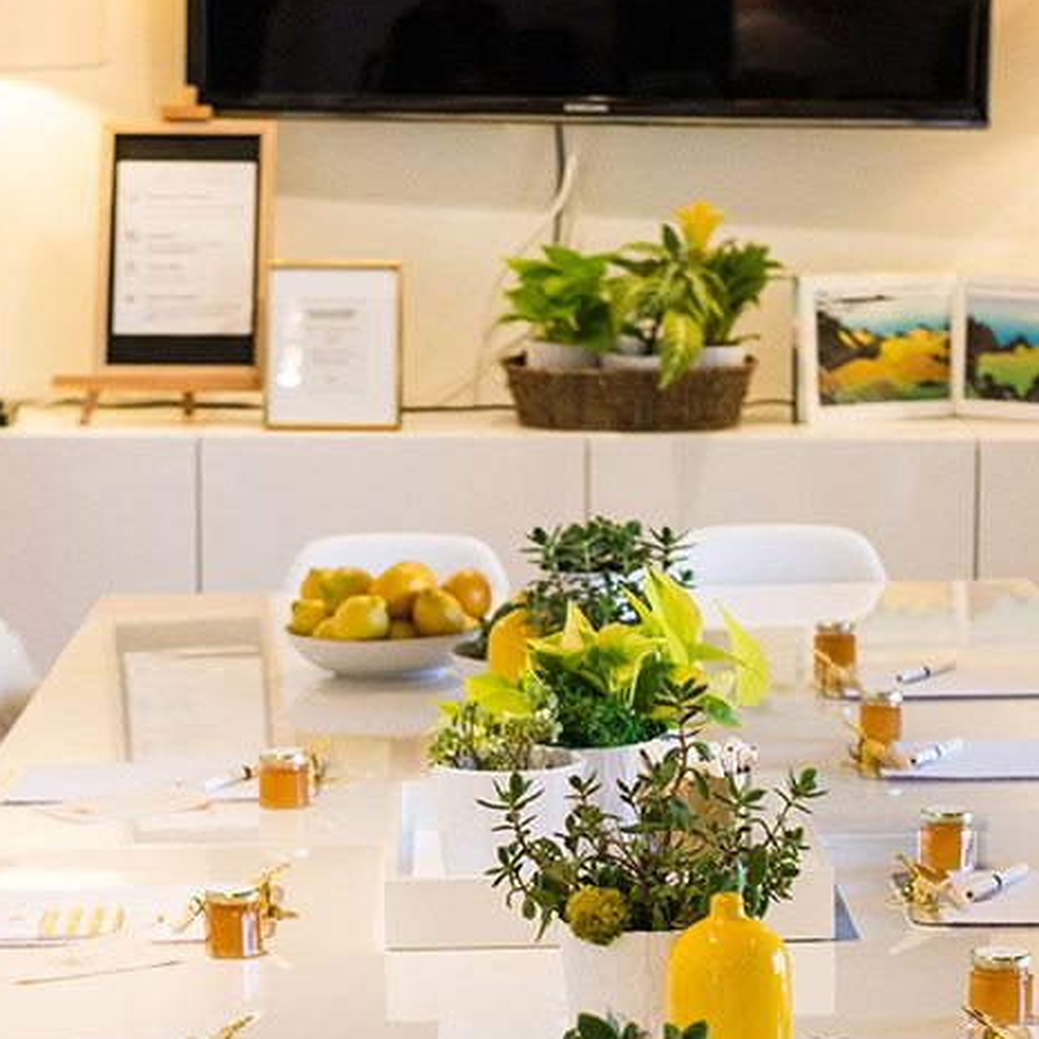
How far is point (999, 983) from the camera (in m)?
2.244
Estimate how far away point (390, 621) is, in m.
3.826
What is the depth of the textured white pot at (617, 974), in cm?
212.3
